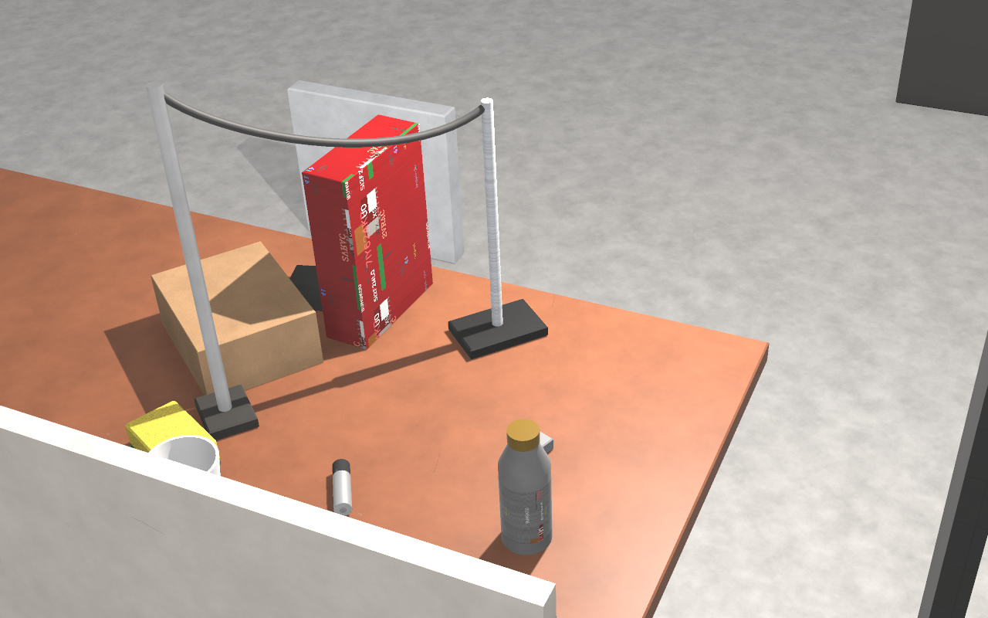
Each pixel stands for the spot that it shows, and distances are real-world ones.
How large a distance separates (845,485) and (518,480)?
1463mm

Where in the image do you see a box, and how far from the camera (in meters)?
(369,232), 1.365 meters

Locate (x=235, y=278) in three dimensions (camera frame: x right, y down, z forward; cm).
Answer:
(-30.4, -3.6, 142.9)

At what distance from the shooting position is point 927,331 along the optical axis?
2777mm

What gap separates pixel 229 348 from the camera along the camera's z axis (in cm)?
133.4

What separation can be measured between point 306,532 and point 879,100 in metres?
3.301

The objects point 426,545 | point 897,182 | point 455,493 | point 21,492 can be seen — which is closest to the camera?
point 426,545

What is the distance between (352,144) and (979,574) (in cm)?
154.7

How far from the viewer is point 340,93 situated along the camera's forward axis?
2.960 metres

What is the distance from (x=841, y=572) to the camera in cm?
220.7

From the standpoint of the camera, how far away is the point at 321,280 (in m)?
1.399

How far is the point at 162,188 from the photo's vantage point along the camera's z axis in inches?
136.40

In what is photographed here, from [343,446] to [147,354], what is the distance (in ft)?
1.000

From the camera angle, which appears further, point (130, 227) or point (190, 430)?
point (130, 227)

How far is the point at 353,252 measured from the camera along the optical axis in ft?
4.420

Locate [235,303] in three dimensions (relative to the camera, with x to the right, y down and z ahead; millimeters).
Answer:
(-295, -7, 1388)

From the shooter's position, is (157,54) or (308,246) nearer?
(308,246)

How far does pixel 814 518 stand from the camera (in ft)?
7.601
